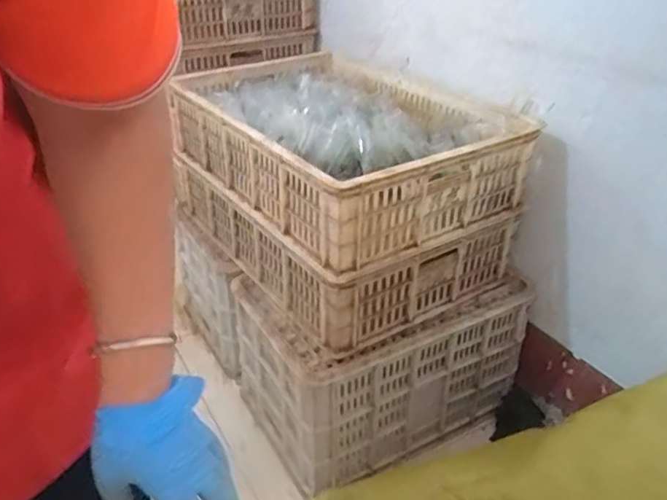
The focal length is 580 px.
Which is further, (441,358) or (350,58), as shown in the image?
(350,58)

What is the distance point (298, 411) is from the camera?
100.4 centimetres

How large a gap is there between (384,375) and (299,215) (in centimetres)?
32.5

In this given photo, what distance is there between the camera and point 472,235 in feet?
3.361

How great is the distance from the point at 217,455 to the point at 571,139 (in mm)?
831

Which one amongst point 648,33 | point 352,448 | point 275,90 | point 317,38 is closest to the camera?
point 648,33

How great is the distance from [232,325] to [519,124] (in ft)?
2.290

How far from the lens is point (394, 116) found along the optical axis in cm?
118.1

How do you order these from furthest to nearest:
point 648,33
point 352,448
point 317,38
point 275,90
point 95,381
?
point 317,38 → point 275,90 → point 352,448 → point 648,33 → point 95,381

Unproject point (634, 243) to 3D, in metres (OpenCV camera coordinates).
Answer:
(0.490, -0.011, 0.964)

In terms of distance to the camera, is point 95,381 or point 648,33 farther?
point 648,33

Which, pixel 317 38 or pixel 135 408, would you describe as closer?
pixel 135 408

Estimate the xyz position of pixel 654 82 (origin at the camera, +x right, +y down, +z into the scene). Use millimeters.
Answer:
(416, -217, 768)

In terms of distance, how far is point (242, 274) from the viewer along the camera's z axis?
45.82 inches

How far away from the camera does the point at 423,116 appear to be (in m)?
1.151

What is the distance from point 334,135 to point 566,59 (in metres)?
0.450

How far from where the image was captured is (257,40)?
1550mm

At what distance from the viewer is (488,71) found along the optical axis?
3.713 feet

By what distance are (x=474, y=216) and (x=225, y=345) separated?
62.5 centimetres

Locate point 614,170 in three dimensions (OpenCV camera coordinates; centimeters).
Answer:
(44.5, -12.7, 93.9)

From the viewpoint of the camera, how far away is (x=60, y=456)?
56.4 centimetres

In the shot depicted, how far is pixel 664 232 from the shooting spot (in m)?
0.905

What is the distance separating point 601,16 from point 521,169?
1.023ft
